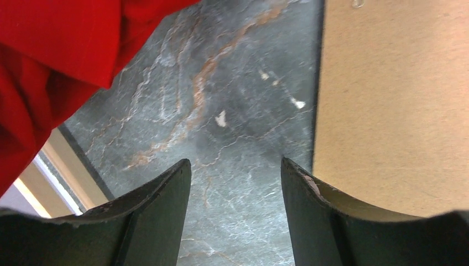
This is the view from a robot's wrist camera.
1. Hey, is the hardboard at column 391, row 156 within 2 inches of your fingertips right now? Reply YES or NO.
NO
